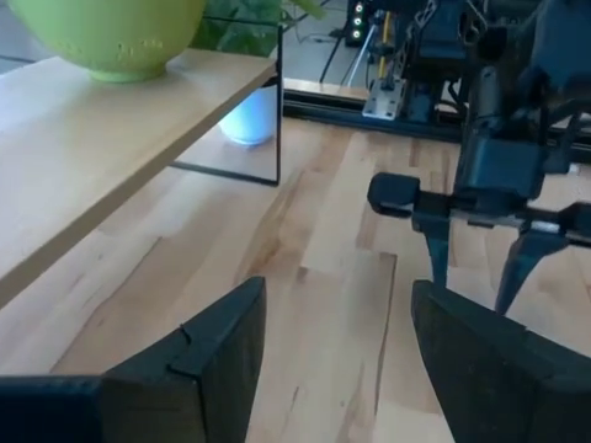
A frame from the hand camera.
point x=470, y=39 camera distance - 12.7 inches.
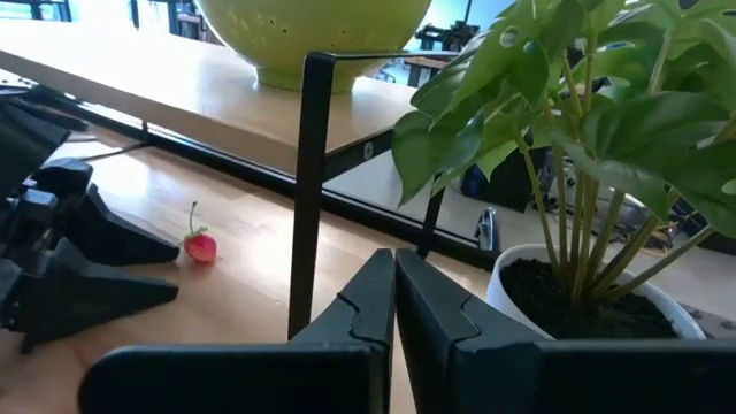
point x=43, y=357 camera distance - 8.1 inches.
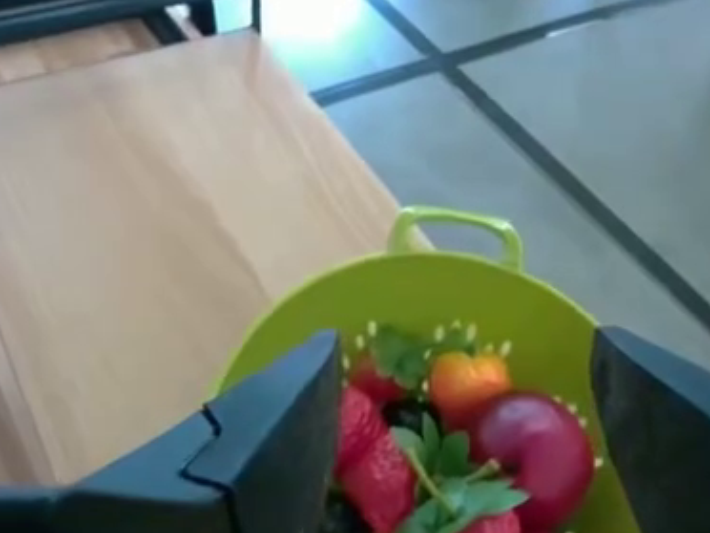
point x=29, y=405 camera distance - 10.2 inches.
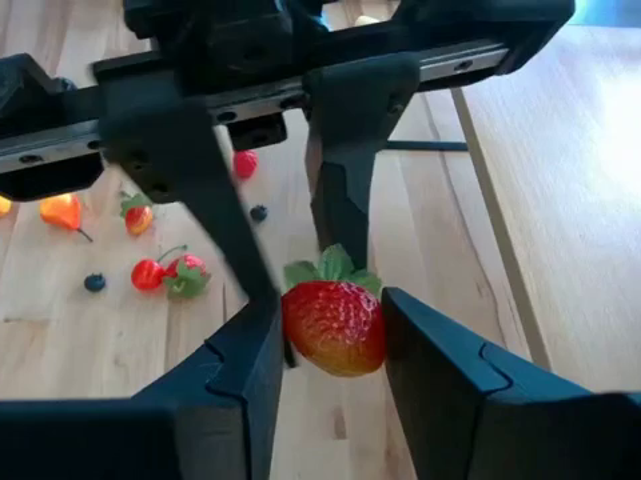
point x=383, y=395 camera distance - 12.9 inches.
